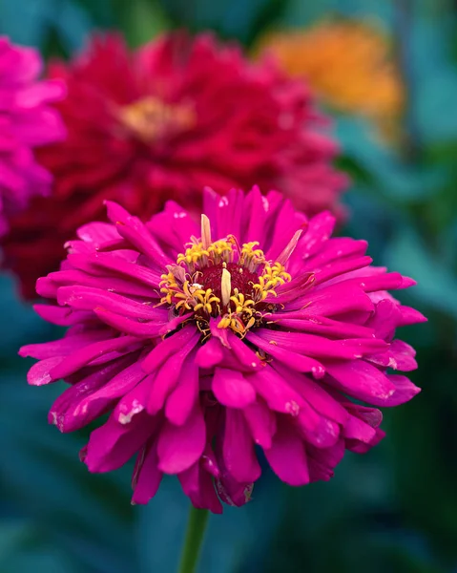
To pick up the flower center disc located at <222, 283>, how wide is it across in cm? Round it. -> roughly 3 centimeters
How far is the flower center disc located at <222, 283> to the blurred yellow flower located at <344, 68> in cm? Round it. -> roughly 32 centimeters
